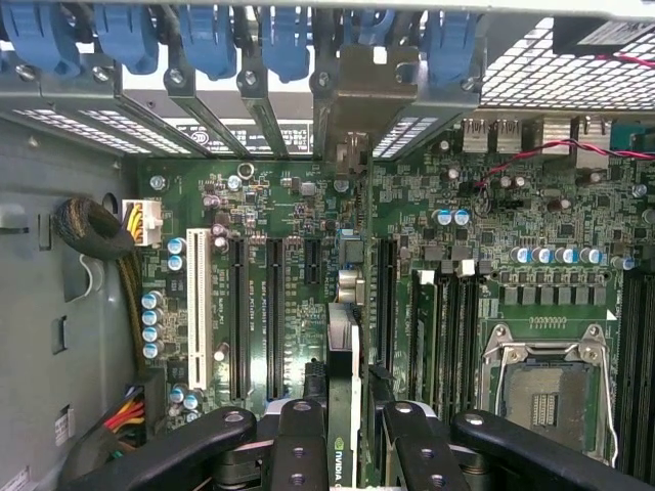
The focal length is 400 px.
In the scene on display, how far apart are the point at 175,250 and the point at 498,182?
0.18 meters

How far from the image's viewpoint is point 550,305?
0.751 ft

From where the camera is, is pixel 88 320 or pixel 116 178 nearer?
pixel 88 320

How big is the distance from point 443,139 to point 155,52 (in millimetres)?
158

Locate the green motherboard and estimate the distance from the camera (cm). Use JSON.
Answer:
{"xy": [461, 206], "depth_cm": 22.6}

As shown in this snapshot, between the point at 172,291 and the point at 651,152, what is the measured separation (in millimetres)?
277

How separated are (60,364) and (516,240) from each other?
0.23 m

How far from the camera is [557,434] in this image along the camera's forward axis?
235 millimetres

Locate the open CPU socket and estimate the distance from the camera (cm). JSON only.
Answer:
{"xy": [547, 383], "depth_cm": 23.2}

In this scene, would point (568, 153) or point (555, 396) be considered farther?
point (555, 396)

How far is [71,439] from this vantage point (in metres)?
0.17

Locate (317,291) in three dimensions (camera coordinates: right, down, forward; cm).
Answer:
(-0.5, 2.3, 22.6)

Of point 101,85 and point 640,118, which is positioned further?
point 640,118

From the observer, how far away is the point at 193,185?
0.22m

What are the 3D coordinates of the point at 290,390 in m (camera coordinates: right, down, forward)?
(-0.021, 0.079, 0.228)

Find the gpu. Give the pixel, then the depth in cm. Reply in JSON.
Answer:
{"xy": [342, 358], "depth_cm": 13.2}

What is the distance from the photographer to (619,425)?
0.773 ft

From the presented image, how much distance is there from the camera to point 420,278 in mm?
209

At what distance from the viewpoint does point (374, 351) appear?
22.6 cm

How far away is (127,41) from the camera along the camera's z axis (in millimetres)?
98
